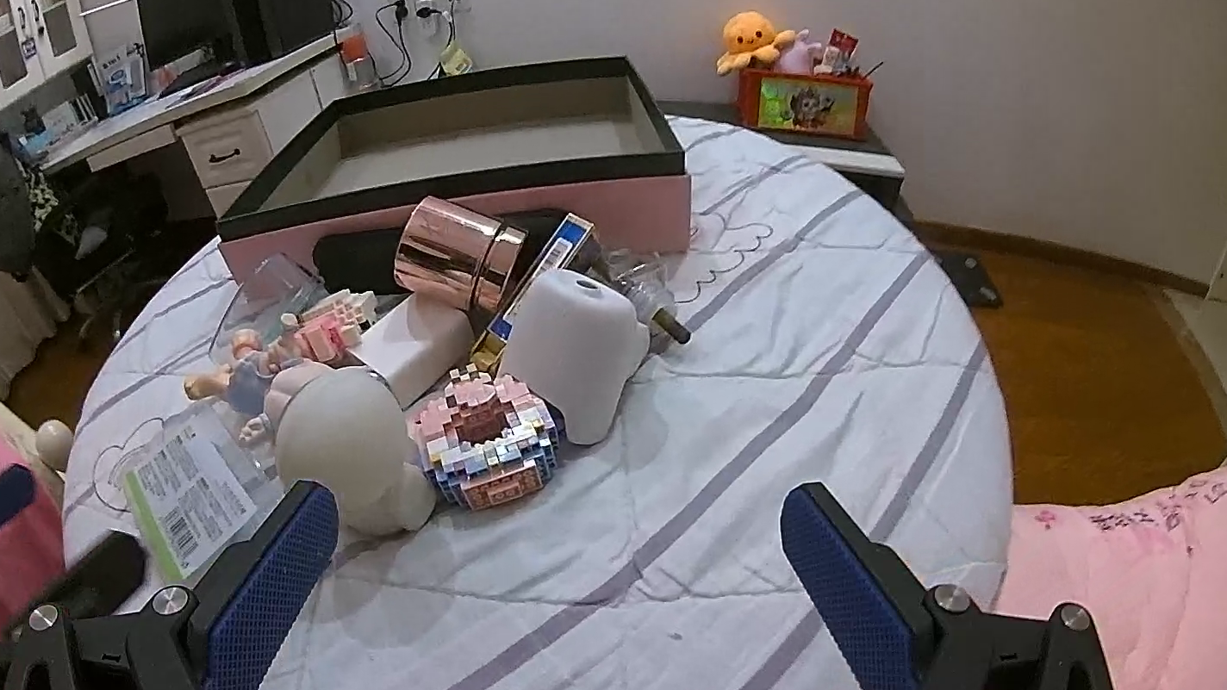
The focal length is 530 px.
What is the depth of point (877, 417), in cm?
18.9
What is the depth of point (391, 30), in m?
1.324
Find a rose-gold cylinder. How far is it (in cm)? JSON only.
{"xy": [453, 254], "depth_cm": 22.7}
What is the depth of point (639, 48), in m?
1.276
